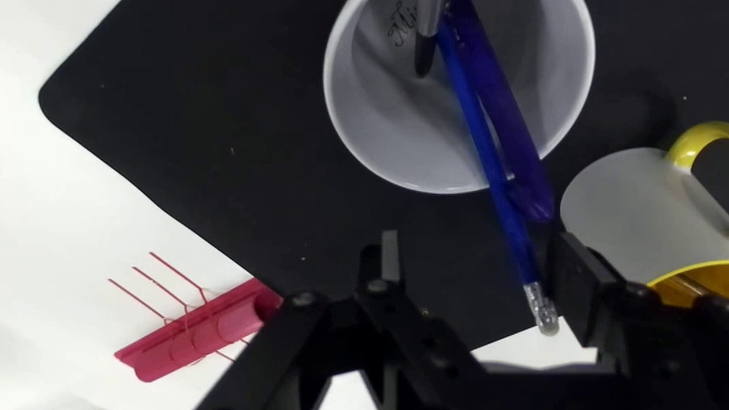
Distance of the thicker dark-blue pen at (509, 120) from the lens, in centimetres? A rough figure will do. 16
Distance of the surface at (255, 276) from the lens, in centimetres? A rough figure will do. 38
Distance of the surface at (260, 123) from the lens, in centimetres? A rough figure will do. 29
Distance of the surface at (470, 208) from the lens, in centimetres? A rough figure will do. 32
